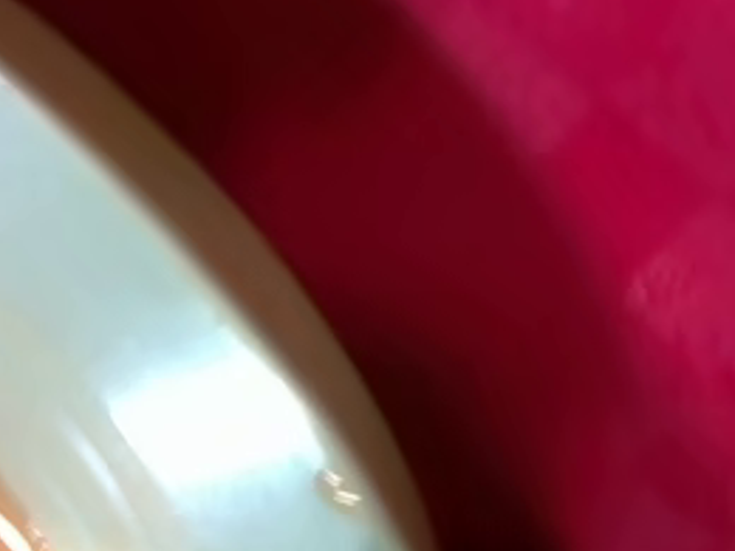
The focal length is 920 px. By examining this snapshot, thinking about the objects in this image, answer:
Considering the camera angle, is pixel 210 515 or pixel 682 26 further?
pixel 210 515

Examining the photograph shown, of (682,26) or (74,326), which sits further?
(74,326)

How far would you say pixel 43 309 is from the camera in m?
0.09

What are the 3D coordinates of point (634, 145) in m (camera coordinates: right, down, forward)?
(0.021, -0.010, 0.070)

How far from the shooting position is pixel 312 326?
0.08 m

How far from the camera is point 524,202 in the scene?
2.96 inches

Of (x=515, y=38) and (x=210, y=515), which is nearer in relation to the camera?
(x=515, y=38)

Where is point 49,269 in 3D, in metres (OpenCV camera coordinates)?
(-0.028, 0.000, 0.084)

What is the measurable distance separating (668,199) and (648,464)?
27mm

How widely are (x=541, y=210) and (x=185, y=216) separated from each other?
0.098 ft

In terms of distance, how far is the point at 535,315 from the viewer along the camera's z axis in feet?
0.26

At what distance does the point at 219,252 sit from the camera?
80 mm

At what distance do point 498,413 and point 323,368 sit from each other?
0.02 meters

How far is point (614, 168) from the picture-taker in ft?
0.23

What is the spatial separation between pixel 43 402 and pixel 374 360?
3.2cm

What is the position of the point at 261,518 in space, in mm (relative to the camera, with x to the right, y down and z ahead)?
(-10, 24, 90)

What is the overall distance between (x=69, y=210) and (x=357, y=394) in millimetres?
30

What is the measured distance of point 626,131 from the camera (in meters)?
0.07

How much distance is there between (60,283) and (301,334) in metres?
0.02

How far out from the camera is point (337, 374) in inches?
3.34

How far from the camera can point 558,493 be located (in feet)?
0.29
